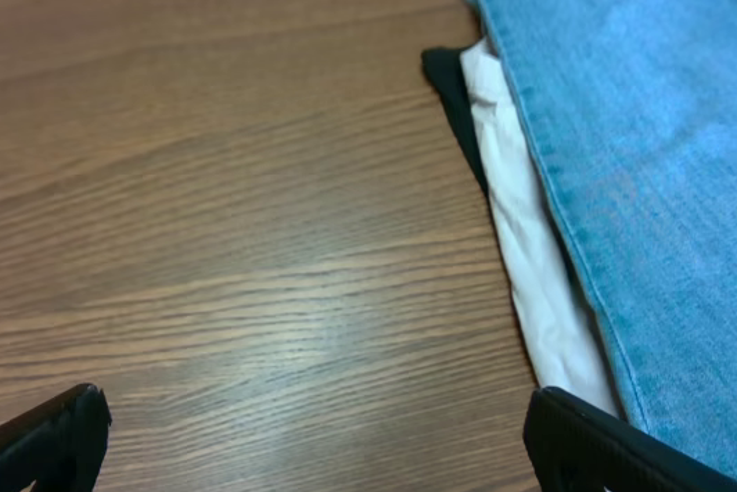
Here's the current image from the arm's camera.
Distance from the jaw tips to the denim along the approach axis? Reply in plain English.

About 241 mm, forward only.

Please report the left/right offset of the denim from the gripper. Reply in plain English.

Approximately 207 mm right.

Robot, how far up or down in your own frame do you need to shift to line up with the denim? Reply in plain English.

Roughly 54 mm up.

